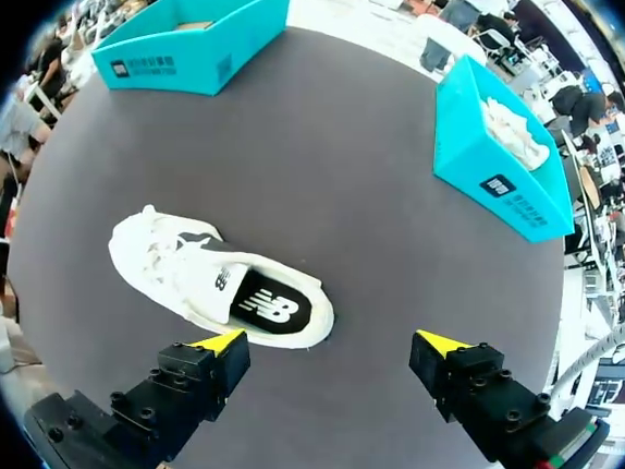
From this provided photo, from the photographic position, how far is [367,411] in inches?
9.90

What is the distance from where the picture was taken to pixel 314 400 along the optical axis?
0.813 feet

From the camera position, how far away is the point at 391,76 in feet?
1.34

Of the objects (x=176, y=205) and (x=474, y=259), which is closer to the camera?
(x=176, y=205)

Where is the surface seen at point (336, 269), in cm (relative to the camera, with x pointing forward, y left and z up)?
(29.4, -3.2, -4.6)

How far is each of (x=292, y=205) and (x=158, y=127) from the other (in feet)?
0.94

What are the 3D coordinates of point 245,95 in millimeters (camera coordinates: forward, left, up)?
(336, 120, 242)

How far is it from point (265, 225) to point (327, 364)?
19.9cm

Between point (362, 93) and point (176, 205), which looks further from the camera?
point (362, 93)

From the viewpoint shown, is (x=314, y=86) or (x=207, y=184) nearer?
(x=207, y=184)

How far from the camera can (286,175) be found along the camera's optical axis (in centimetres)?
31.3

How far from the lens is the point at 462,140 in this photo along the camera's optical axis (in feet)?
0.93

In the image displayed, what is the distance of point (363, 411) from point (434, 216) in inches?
12.81

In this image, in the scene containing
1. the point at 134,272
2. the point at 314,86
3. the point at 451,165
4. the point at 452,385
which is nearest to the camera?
the point at 452,385

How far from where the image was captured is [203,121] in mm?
313

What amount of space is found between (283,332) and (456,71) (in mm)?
574

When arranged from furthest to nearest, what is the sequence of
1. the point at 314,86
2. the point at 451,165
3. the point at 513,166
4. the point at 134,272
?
the point at 314,86, the point at 451,165, the point at 513,166, the point at 134,272

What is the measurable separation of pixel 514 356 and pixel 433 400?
25.6 cm

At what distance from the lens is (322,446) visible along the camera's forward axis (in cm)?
22.8

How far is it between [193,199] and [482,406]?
34.1 cm

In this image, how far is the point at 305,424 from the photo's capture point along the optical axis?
23.6 centimetres

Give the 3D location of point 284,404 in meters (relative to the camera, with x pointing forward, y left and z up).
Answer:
(0.241, 0.042, -0.221)

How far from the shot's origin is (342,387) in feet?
0.84
